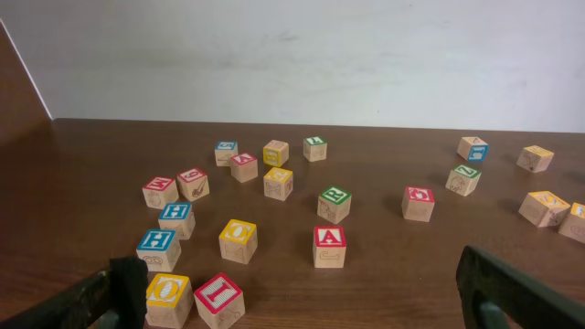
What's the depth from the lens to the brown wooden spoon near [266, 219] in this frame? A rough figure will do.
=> not found
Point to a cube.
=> [330, 246]
